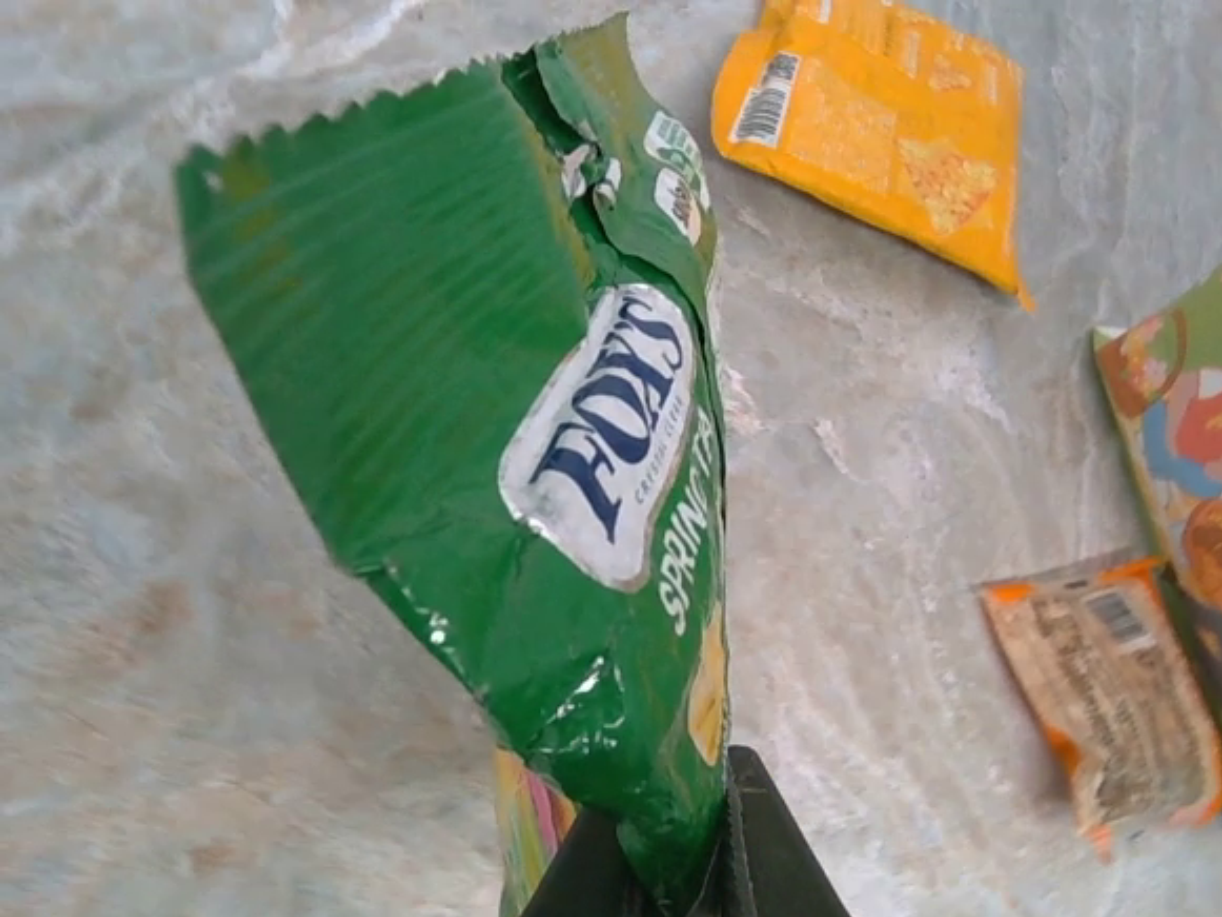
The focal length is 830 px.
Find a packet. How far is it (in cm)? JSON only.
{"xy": [863, 104], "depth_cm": 31.8}
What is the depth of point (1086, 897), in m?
0.273
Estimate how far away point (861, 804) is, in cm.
25.6
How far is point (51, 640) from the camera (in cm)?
20.0
